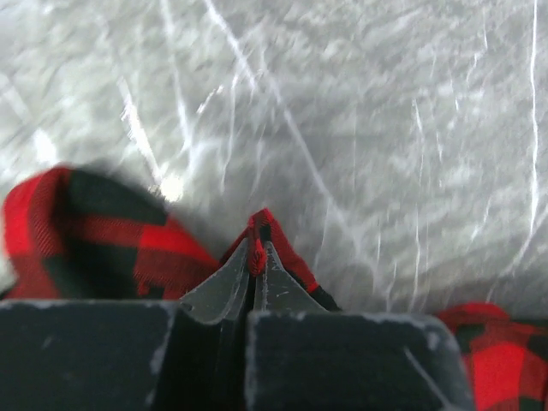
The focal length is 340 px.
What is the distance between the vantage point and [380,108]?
0.570ft

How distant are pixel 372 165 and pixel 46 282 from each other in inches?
6.08

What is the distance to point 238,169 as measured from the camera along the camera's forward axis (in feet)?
0.537

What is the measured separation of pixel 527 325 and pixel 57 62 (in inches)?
11.24

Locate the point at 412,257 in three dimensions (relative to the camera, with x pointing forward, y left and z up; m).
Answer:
(0.186, -0.078, -0.028)

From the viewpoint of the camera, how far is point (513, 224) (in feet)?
0.645

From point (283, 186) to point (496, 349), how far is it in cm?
15.5

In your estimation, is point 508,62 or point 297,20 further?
point 508,62

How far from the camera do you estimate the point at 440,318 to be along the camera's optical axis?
0.625 feet

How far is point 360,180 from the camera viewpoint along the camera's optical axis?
0.176 m

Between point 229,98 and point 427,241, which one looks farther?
point 427,241

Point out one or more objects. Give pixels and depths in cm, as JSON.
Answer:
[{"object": "plaid cloth", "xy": [282, 243], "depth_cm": 16.4}]

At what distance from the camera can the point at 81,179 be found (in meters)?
0.139

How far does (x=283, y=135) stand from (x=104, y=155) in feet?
0.276

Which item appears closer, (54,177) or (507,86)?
(54,177)

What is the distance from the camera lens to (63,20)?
0.469ft

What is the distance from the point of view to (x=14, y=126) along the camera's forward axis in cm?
14.4

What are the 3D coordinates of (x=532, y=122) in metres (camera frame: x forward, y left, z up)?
(0.191, -0.150, 0.049)
